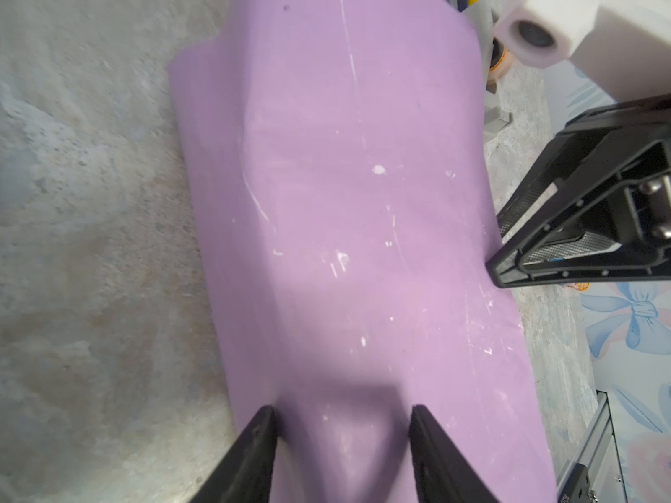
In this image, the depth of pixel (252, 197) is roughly 8.3 centimeters.
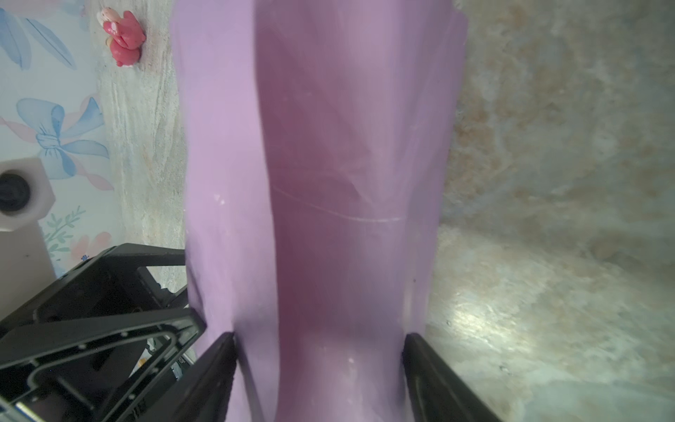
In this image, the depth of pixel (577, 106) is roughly 10.1 centimeters.
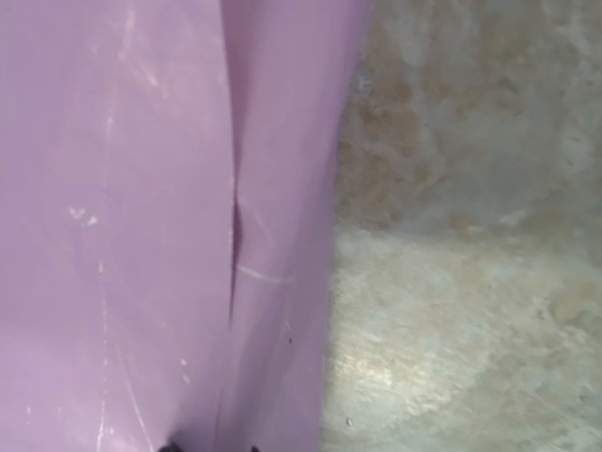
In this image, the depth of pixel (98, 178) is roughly 6.7 centimeters.
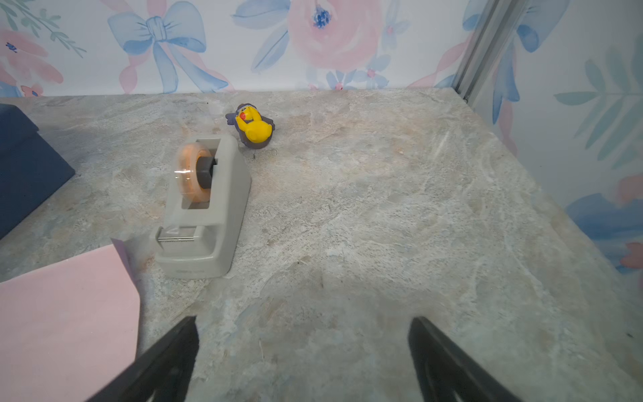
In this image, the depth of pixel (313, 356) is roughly 14.8 centimeters.
